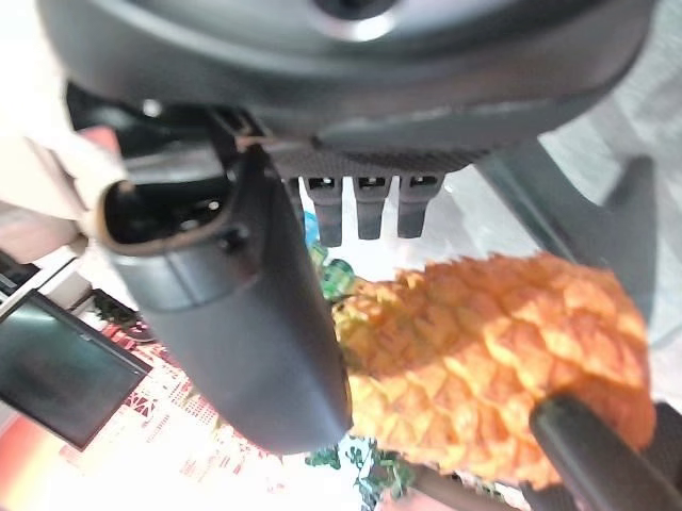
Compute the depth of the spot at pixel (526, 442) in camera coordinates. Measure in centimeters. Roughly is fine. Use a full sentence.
The camera is separated from the spot at pixel (526, 442) by 11 cm.
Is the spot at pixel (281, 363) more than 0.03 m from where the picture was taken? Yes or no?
Yes
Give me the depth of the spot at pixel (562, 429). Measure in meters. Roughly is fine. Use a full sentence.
From where the picture was taken, the spot at pixel (562, 429) is about 0.10 m away.
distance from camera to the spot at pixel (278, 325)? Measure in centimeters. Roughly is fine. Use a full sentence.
In camera coordinates, the spot at pixel (278, 325) has a depth of 6 cm.
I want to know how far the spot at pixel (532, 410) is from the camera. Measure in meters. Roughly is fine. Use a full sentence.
The camera sees the spot at pixel (532, 410) at a depth of 0.11 m.
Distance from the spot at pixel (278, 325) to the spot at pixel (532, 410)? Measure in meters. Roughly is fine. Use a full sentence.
As the crow flies, the spot at pixel (532, 410) to the spot at pixel (278, 325) is 0.10 m.
